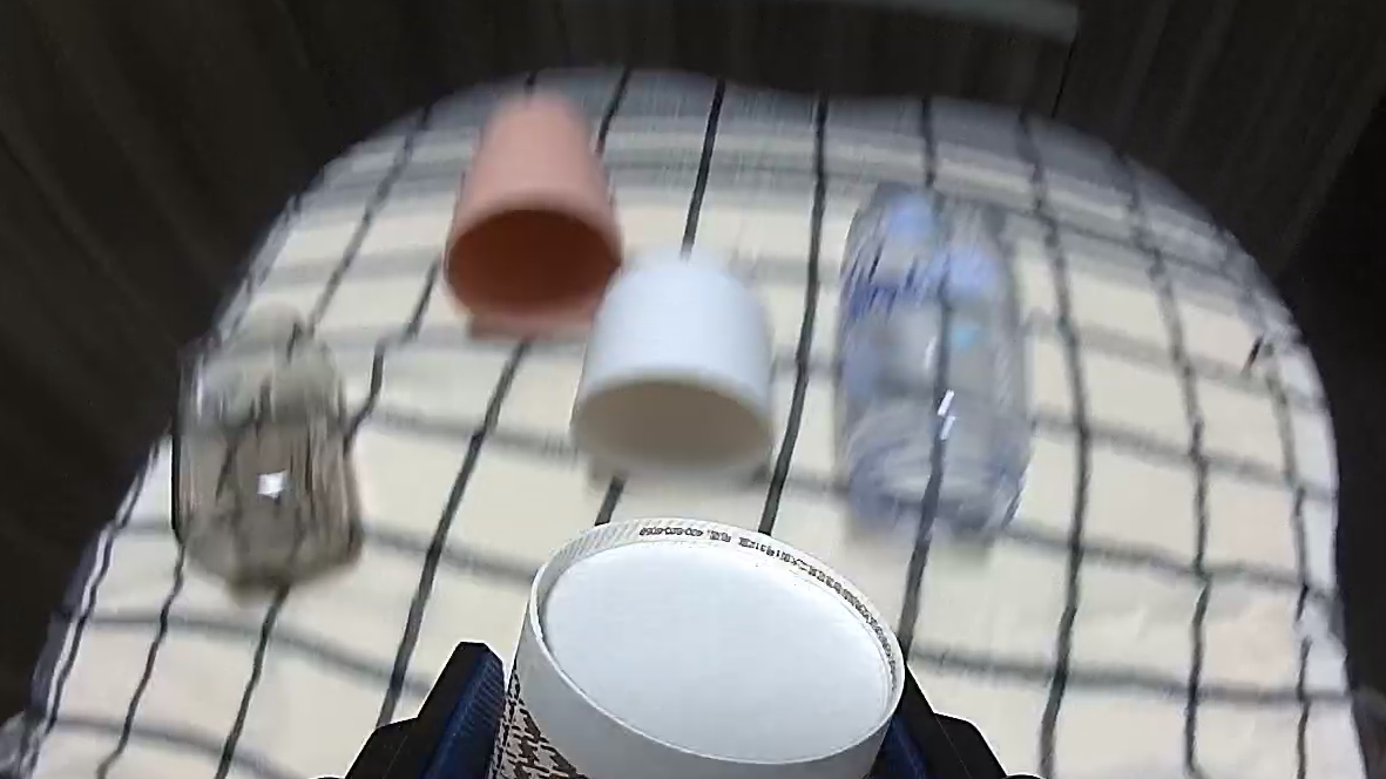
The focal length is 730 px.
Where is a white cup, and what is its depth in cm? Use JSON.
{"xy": [677, 361], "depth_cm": 21.6}
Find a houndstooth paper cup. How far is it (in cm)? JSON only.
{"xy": [704, 690], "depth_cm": 8.3}
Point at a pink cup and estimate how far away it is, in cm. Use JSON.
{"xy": [534, 245], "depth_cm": 30.4}
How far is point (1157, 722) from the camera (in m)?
0.202
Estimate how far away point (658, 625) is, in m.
0.091
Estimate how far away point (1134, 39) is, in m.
0.567
